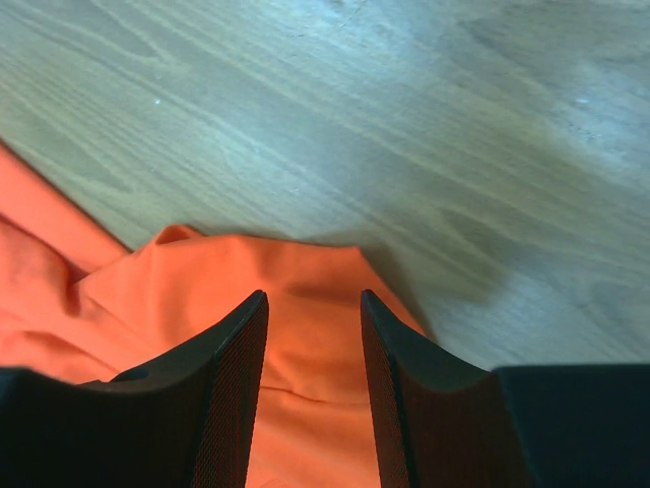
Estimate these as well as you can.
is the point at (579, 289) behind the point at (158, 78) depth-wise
No.
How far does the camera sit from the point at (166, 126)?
19.1 cm.
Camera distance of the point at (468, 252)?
15.4 cm.
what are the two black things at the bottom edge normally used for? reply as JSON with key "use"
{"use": "gripping and picking up objects"}
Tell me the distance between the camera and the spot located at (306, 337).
18.1 cm.
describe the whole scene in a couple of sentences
A wrinkled orange cloth lies on a greyish wood-grain surface, filling the lower left and running out of frame. Two black gripper fingers come in from the bottom edge, over the cloth, and the upper right of the surface is clear.
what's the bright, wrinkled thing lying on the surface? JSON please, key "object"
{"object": "piece of orange fabric"}
